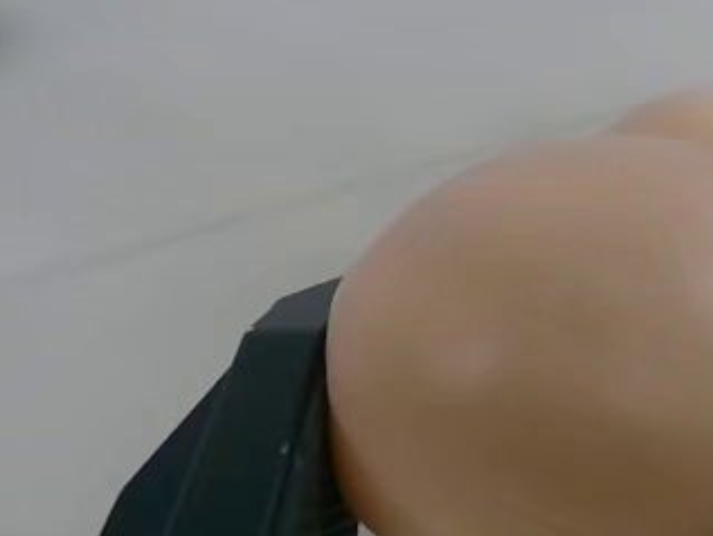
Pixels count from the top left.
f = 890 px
depth reading for point 522,381	3 inches.
depth at point 235,411	3 inches.
distance camera to point 482,212	3 inches.
